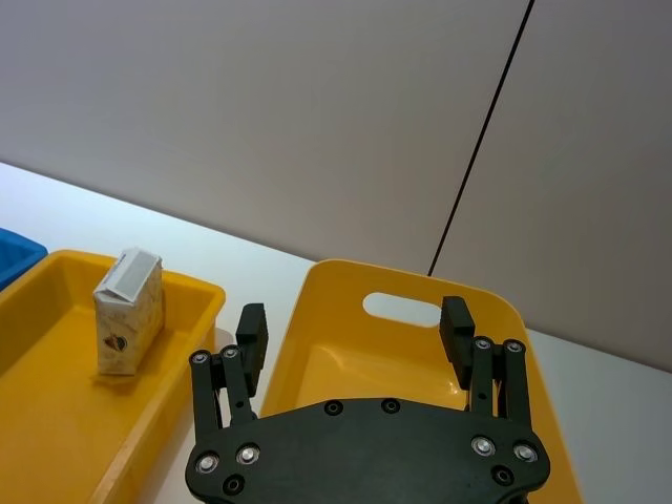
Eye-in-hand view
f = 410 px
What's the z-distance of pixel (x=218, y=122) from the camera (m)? Roughly 0.483 m from the viewpoint.
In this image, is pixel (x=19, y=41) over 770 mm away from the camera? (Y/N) N
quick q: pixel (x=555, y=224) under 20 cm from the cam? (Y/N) N
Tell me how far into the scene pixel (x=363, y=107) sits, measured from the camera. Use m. Its depth is about 0.431 m.
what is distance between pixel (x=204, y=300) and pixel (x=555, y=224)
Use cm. Roughly 38.2 cm.
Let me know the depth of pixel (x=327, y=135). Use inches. I'd estimate 18.1 in.
